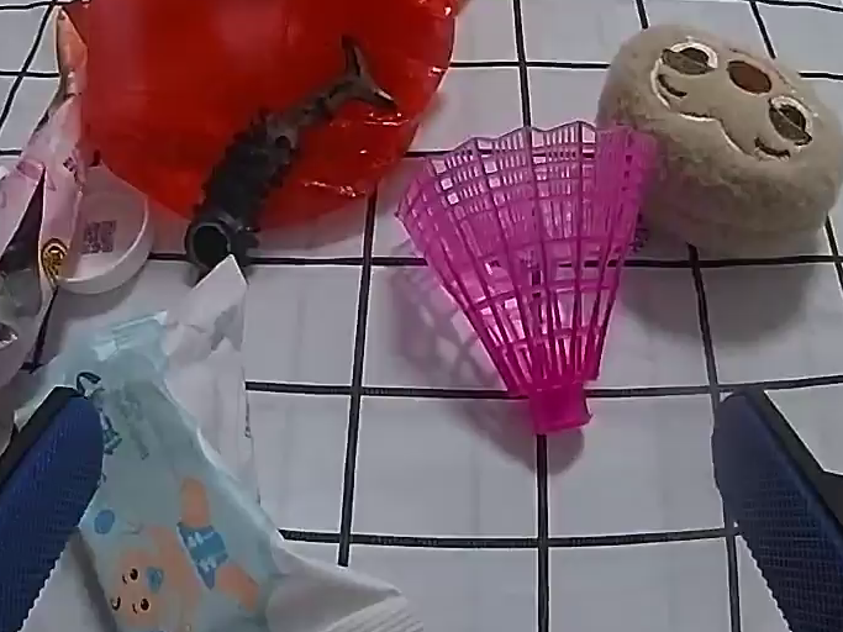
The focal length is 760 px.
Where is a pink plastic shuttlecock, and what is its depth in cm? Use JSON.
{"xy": [523, 222], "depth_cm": 18.2}
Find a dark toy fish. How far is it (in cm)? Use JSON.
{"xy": [221, 233], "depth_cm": 20.3}
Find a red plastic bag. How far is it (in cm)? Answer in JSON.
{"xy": [215, 21], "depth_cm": 19.5}
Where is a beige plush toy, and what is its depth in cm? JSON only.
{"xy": [749, 149], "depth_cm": 18.1}
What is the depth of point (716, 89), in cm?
19.0
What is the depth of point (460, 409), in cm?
18.7
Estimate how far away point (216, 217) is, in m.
0.204
